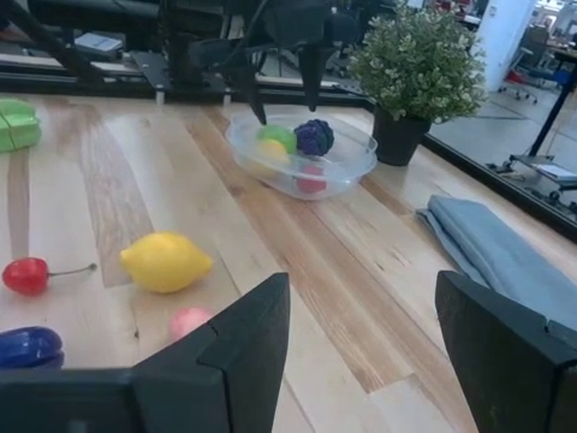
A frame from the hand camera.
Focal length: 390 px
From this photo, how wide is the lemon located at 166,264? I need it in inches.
roughly 1.7 in
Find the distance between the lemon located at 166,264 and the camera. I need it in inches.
roughly 10.5 in
